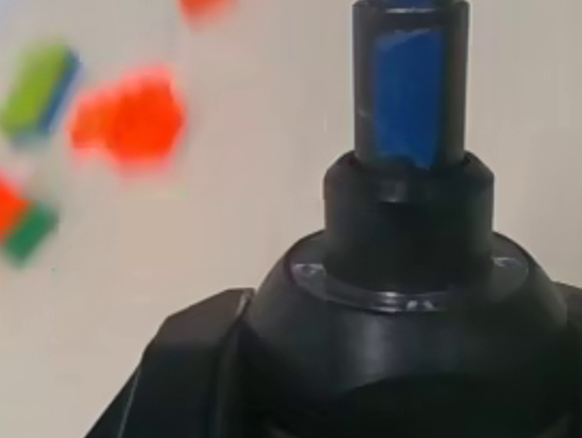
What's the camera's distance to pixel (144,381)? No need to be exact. 8 centimeters.
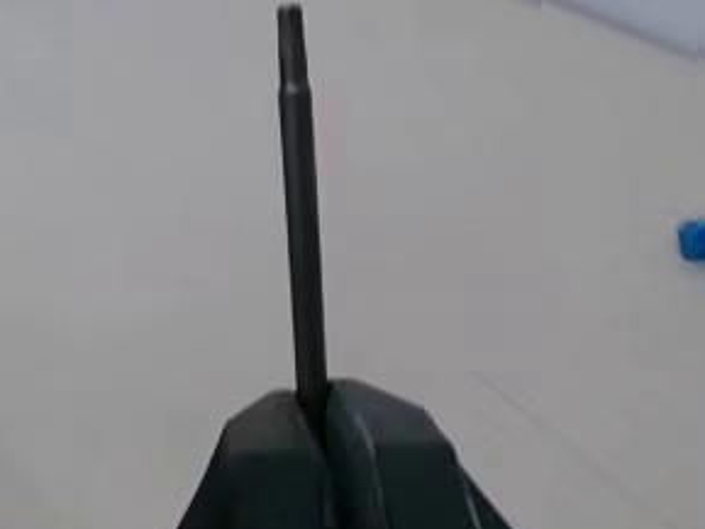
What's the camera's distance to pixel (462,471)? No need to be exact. 8 centimeters.
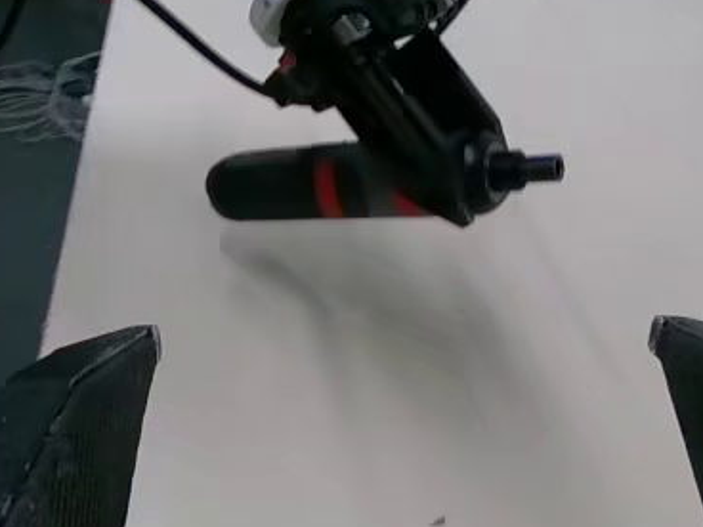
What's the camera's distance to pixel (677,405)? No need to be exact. 10 centimeters.
